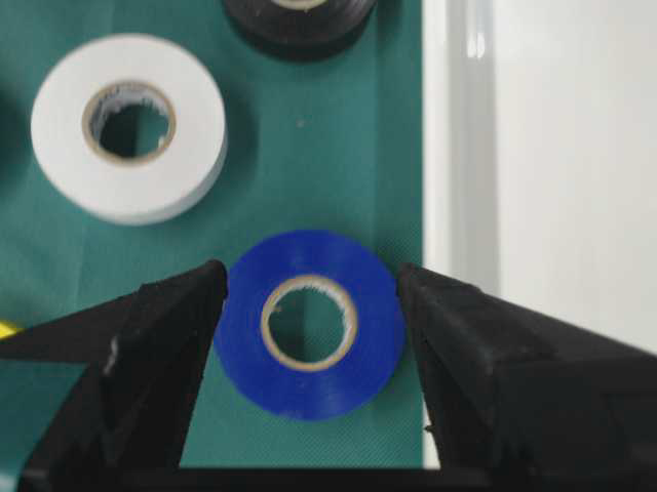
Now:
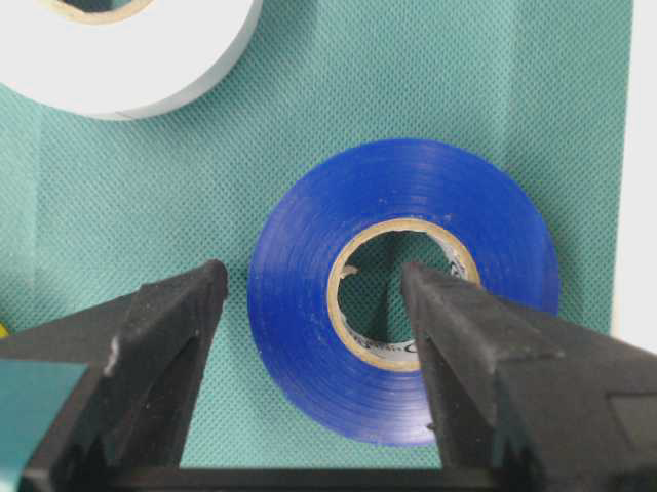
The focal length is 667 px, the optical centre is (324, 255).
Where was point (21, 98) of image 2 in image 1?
[76, 211]
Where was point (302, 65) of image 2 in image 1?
[248, 191]
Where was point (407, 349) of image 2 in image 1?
[314, 363]
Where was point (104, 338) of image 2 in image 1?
on the gripper
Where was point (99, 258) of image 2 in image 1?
hidden
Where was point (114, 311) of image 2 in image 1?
on the gripper
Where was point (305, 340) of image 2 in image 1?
[247, 350]
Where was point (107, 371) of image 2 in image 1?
on the gripper
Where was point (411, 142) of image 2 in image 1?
[311, 231]
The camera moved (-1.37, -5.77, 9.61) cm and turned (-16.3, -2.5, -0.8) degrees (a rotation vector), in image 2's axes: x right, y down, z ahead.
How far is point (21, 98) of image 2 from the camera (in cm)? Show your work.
Same point in image 1: (76, 211)
Lens distortion: small
Without the rotation = (76, 211) rotated by (16.3, 2.5, 0.8) degrees = (97, 10)
Parallax in y = 10 - 98 = -88 px
Pixels from centre = 10 - 255 = -245 px
Depth = (focal length · move down - pixels from centre · move ahead) / parallax = (667 · (-5.77) - (-245) · 9.61) / (-88) = (-3848.59 - (-2354.45)) / (-88) = -1494.14 / (-88) = 17.0 cm
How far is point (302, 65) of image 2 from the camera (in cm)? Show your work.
Same point in image 1: (248, 191)
Lens distortion: small
Without the rotation = (248, 191) rotated by (16.3, 2.5, 0.8) degrees = (276, -12)
Parallax in y = -12 - 65 = -77 px
Pixels from centre = -12 - 255 = -267 px
Depth = (focal length · move down - pixels from centre · move ahead) / parallax = (667 · (-5.77) - (-267) · 9.61) / (-77) = (-3848.59 - (-2565.87)) / (-77) = -1282.72 / (-77) = 16.7 cm
